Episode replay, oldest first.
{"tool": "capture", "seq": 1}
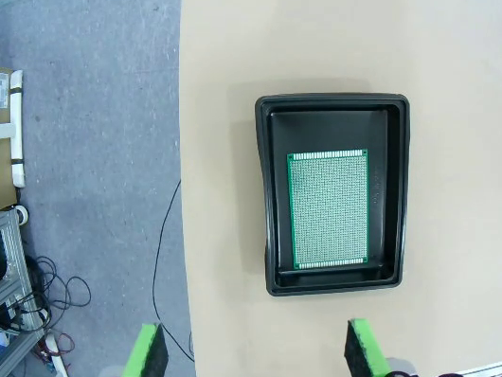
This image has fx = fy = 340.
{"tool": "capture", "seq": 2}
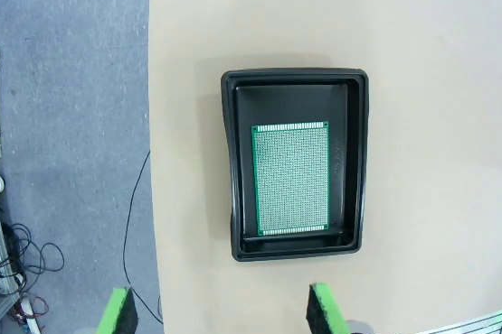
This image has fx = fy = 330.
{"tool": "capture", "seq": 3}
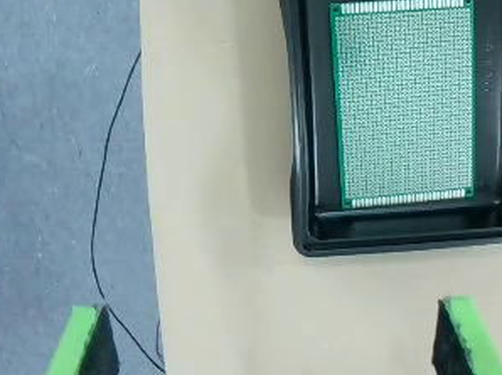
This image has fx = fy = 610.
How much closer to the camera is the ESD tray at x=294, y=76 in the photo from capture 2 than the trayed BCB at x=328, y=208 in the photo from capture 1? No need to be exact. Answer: 6cm.
